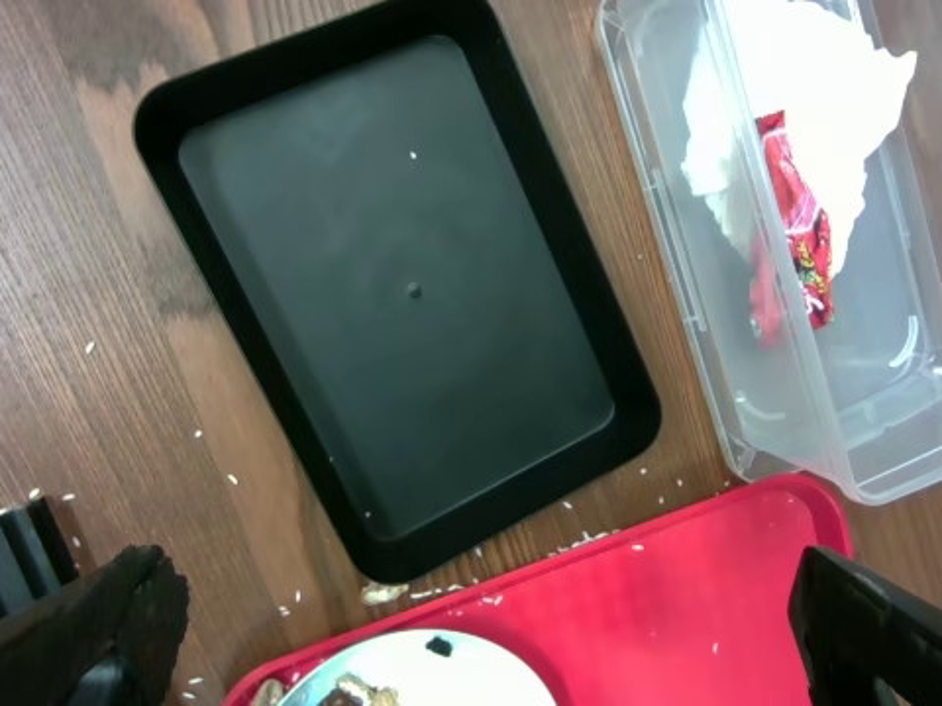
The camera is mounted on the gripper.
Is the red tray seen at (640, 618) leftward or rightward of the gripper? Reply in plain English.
Right, judging by the image.
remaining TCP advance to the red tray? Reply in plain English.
Roughly 216 mm ahead of the tips.
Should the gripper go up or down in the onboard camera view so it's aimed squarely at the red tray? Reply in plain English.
Down, in the camera frame.
